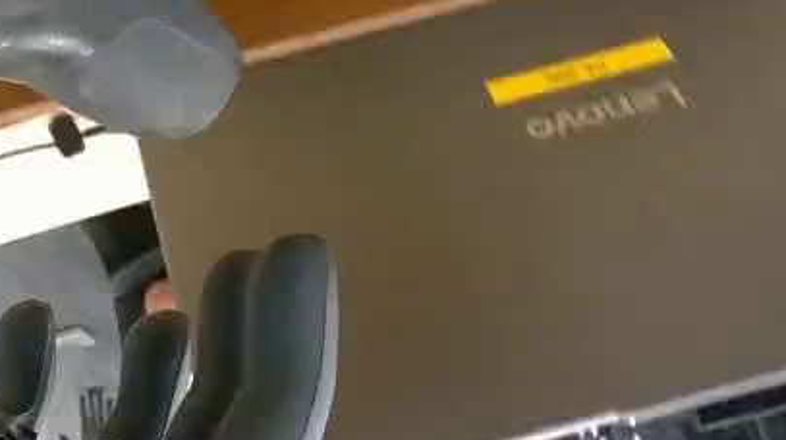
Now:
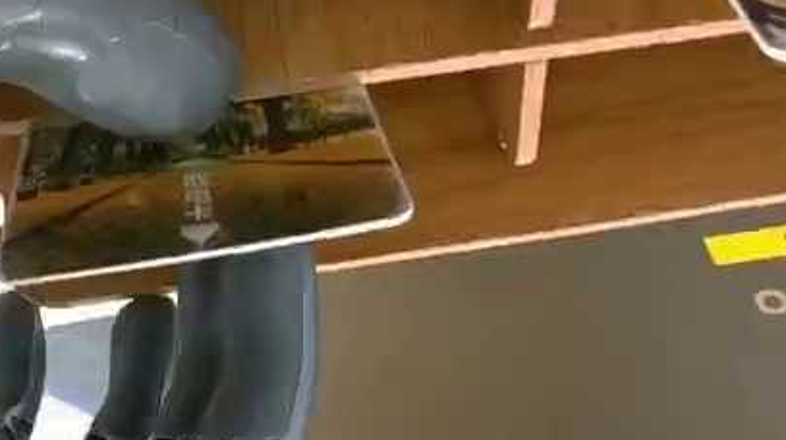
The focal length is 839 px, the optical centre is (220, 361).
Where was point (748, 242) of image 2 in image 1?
[518, 83]
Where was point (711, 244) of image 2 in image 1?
[491, 87]
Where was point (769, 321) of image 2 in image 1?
[541, 145]
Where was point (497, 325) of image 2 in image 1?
[325, 172]
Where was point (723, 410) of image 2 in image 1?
[507, 215]
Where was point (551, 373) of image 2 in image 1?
[372, 204]
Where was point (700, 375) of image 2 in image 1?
[488, 191]
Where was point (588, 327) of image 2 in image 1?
[398, 164]
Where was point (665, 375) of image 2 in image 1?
[461, 194]
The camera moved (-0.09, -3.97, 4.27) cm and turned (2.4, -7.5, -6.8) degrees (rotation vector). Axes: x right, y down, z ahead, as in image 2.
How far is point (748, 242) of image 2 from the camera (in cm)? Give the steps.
Match in image 1: (518, 83)
Lens distortion: small
Corrected for the turn = (518, 83) rotated by (-2.4, 7.5, 6.8) degrees = (675, 152)
Shift in y = 152 - 242 = -90 px
Pixels from centre = 152 - 361 = -209 px
Depth = (focal length × move down - pixels from centre × move ahead) / shift = (839 × (-3.97) - (-209) × 4.27) / (-90) = (-3330.83 - (-892.43)) / (-90) = -2438.4 / (-90) = 27.1 cm
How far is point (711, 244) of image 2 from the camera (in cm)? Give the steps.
Match in image 1: (491, 87)
Lens distortion: small
Corrected for the turn = (491, 87) rotated by (-2.4, 7.5, 6.8) degrees = (645, 153)
Shift in y = 153 - 244 = -91 px
Pixels from centre = 153 - 361 = -208 px
Depth = (focal length × move down - pixels from centre × move ahead) / shift = (839 × (-3.97) - (-208) × 4.27) / (-91) = (-3330.83 - (-888.16)) / (-91) = -2442.67 / (-91) = 26.8 cm
